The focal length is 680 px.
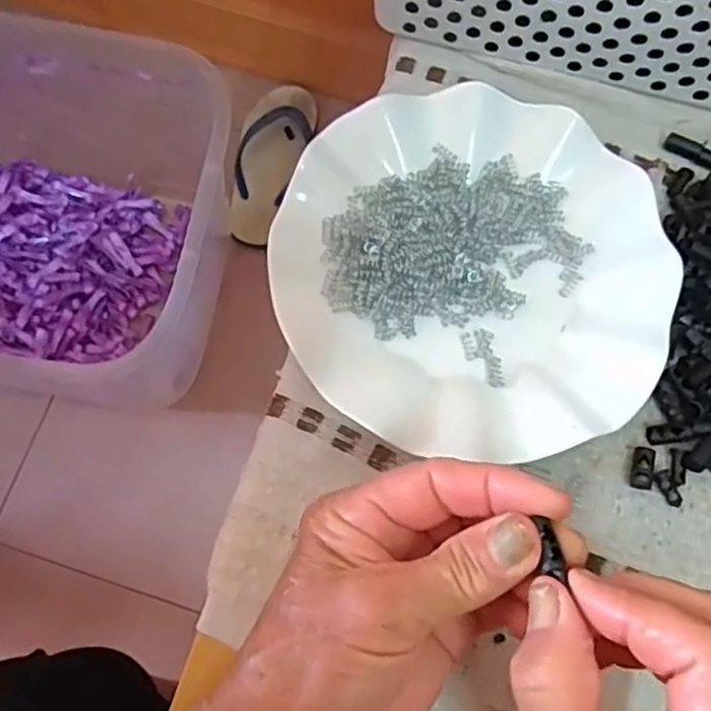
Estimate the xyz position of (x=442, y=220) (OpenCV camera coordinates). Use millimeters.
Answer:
(43, -66, 334)

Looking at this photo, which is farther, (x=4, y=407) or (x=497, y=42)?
(x=4, y=407)

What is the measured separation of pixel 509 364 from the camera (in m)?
0.318

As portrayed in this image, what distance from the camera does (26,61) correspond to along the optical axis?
0.898 meters

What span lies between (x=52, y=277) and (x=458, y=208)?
24.20 inches

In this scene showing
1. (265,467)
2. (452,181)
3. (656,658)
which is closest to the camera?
(656,658)

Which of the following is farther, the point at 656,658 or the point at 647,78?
the point at 647,78

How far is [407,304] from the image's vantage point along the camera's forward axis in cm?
32.2

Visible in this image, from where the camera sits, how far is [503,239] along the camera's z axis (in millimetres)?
336

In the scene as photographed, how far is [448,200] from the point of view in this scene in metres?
0.338

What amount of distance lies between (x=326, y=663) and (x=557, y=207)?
239 millimetres

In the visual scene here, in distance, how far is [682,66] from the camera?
34.4 centimetres

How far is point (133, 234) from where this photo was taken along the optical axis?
84.6 cm

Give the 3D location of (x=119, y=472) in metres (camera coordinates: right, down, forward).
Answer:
(-0.290, 0.144, 0.836)

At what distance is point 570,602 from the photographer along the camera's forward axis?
0.209 metres

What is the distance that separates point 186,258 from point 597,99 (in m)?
0.368

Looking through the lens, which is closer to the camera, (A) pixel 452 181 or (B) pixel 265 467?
(B) pixel 265 467

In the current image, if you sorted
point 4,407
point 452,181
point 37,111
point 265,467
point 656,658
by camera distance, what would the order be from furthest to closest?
point 37,111, point 4,407, point 452,181, point 265,467, point 656,658

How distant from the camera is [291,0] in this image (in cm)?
81.8

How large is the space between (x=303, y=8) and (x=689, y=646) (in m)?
0.823

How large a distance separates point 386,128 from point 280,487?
181 mm

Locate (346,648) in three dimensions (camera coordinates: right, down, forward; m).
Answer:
(-0.003, 0.090, 0.210)

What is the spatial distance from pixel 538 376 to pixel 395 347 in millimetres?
67
